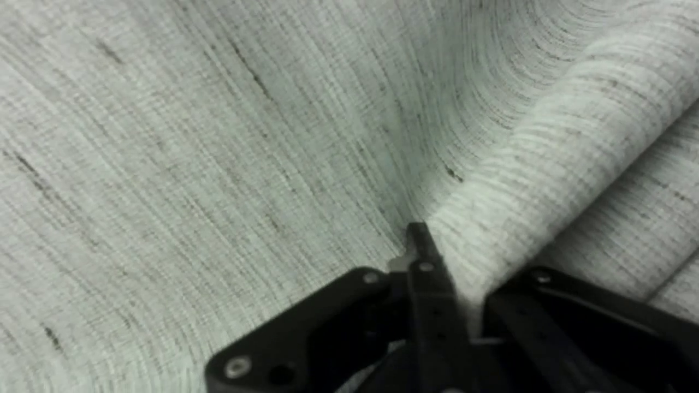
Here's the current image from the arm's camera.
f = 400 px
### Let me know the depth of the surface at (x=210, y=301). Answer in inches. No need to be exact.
7 in

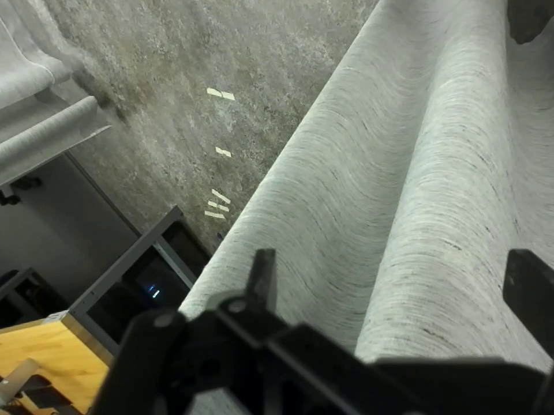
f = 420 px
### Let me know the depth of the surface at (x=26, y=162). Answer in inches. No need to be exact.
79 in

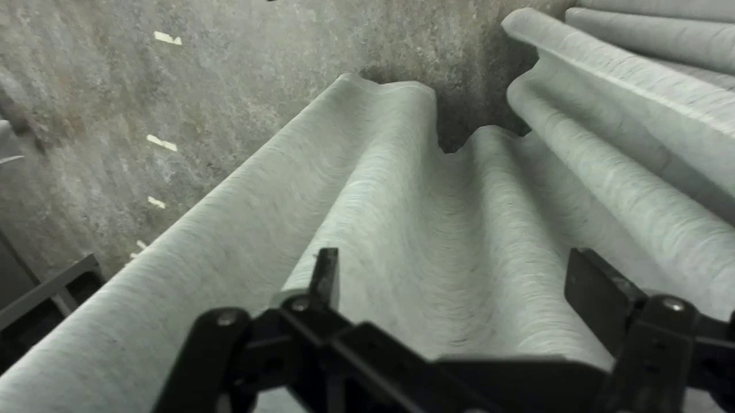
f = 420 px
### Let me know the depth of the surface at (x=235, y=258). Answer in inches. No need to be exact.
18 in

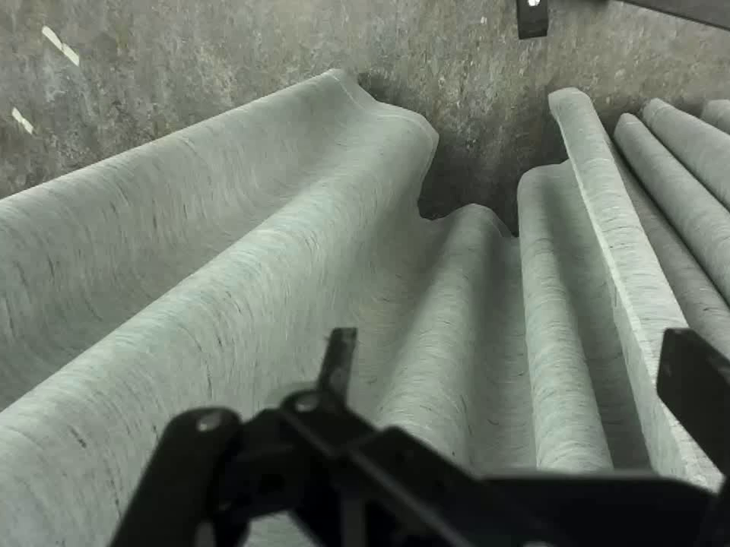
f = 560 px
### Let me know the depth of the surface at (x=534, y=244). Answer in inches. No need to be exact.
30 in

